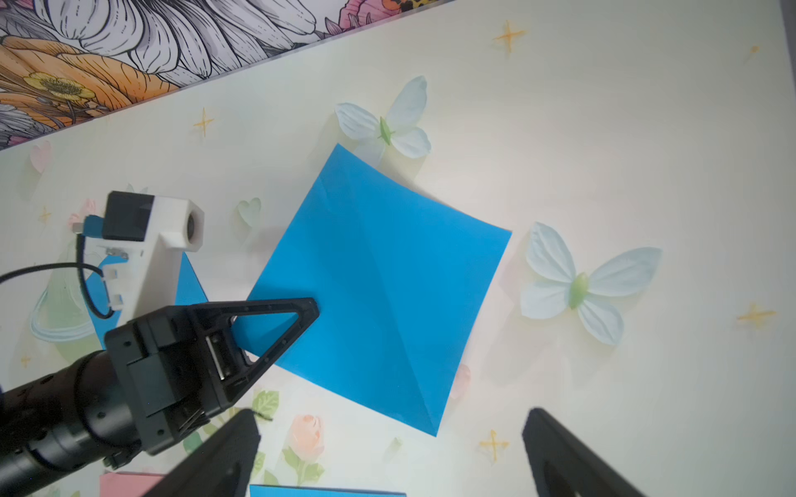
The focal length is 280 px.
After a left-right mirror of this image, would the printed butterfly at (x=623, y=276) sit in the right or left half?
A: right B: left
B

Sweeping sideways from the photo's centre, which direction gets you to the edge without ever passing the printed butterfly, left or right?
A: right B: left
B

